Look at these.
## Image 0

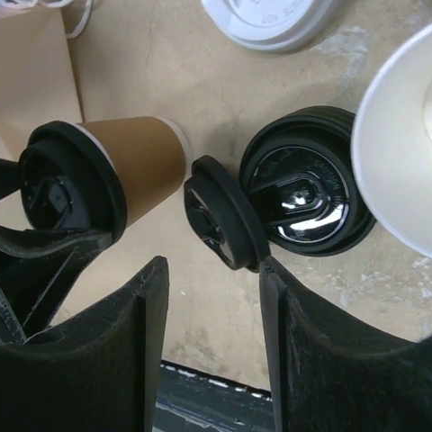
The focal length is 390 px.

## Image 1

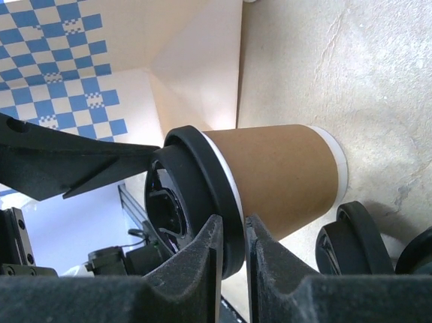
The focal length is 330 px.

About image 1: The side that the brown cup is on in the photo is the right.
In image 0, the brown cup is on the left.
